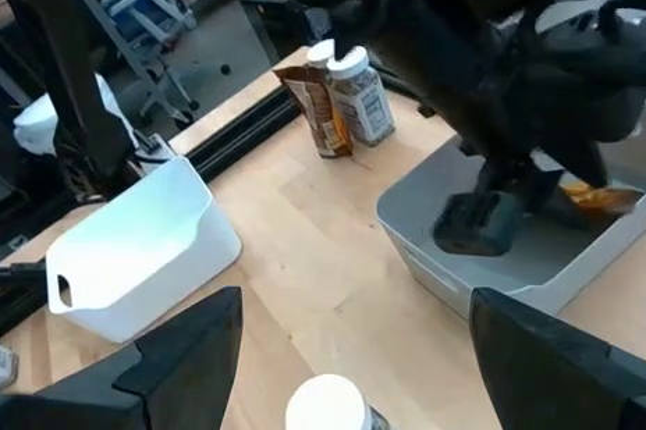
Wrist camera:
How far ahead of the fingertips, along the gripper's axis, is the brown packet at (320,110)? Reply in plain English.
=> Along the gripper's pointing direction, the brown packet at (320,110) lies ahead of the fingertips by 42.5 cm.
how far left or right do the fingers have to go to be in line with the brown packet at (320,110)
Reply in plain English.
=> To be in line with the brown packet at (320,110), the fingertips should slide 0.4 cm to the left.
